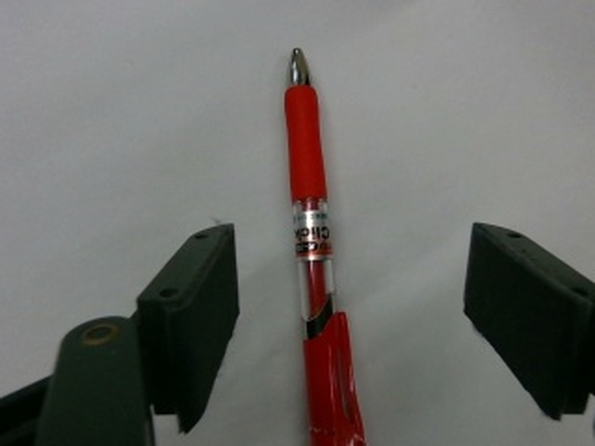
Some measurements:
Measured from the camera, the spot at 372,80 is 0.145m away.
From the lens, the spot at 566,387 is about 0.066m away.
The distance between the lens and the spot at 259,346 is 0.130m.
